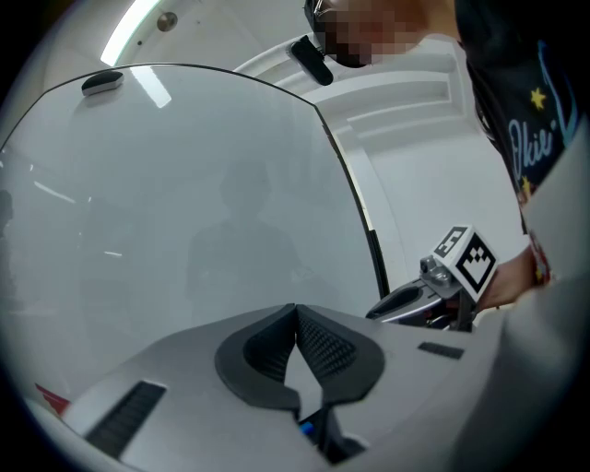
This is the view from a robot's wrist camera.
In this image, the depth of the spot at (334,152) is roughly 0.388 metres.
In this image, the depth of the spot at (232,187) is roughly 0.185 metres.
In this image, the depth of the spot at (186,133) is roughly 0.162 metres.
